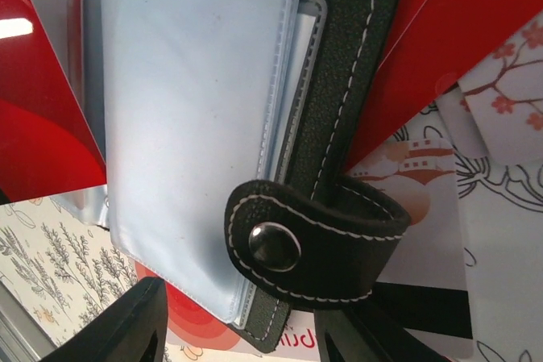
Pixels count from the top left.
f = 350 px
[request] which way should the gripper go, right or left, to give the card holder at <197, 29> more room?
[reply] right
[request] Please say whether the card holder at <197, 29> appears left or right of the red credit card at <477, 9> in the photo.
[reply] left
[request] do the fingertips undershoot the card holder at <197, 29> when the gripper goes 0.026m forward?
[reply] no
